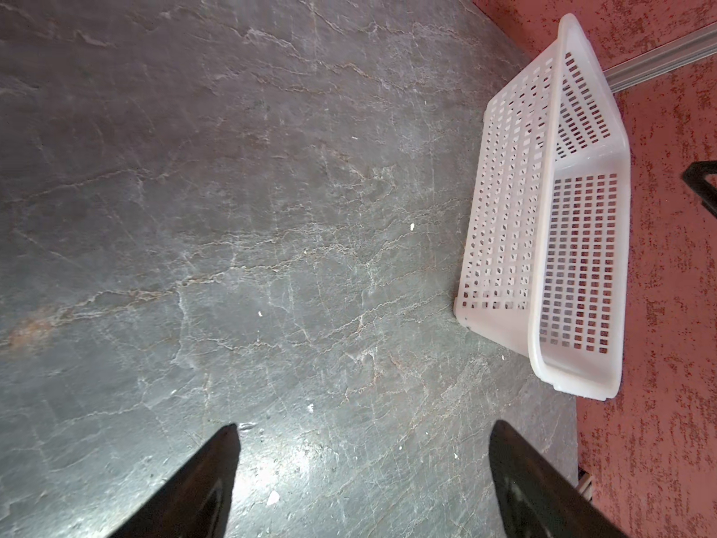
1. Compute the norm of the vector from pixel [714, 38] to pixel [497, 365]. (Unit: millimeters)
594 mm.
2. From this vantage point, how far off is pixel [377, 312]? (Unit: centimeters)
27.6 cm.
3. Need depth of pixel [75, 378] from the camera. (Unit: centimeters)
15.5 cm.
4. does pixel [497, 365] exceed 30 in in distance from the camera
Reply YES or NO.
NO.
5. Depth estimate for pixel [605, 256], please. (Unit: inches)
16.7 in.
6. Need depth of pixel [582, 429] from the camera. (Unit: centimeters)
62.3 cm.
